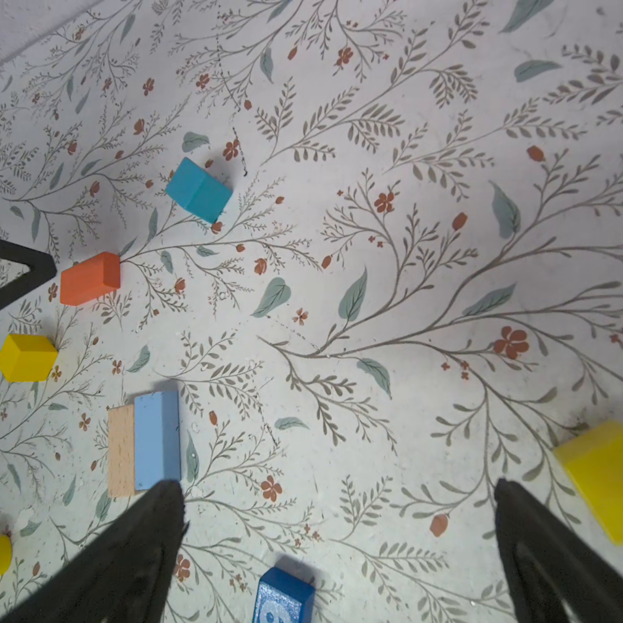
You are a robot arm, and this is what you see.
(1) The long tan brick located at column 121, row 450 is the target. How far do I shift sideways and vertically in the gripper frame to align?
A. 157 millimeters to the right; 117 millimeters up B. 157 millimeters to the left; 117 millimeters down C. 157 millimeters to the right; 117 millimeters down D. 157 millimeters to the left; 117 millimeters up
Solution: B
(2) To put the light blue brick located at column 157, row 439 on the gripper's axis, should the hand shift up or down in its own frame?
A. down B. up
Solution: A
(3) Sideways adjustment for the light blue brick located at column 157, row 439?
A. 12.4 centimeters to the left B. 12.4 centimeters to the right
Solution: A
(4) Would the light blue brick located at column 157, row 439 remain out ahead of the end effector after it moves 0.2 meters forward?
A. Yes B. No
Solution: B
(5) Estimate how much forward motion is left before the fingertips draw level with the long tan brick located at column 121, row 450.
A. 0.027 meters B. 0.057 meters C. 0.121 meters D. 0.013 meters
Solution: C
